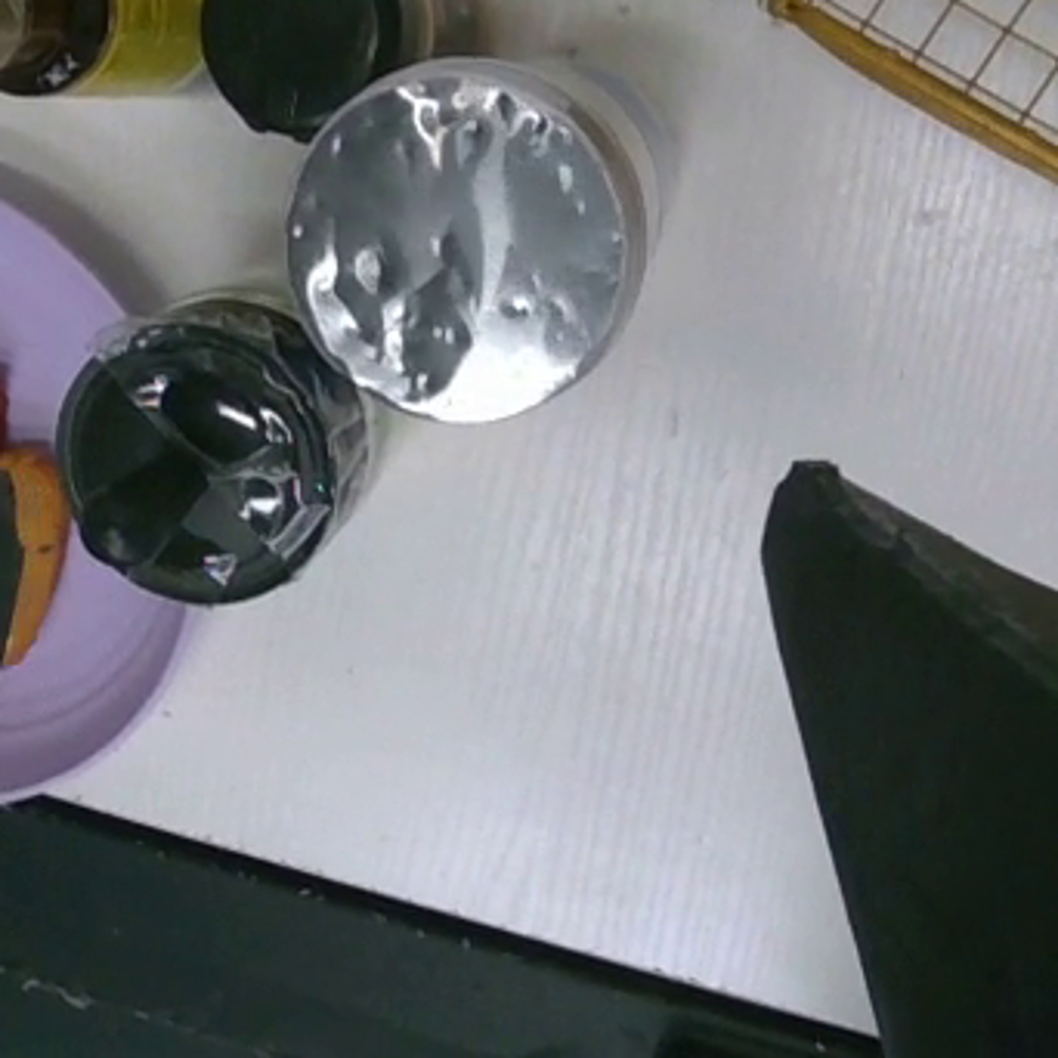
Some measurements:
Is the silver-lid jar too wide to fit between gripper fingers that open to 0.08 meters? no
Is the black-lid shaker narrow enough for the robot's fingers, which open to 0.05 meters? no
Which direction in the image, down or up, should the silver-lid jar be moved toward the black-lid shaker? down
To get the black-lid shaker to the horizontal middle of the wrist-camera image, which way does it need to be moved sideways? right
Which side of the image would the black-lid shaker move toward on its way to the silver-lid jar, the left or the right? right
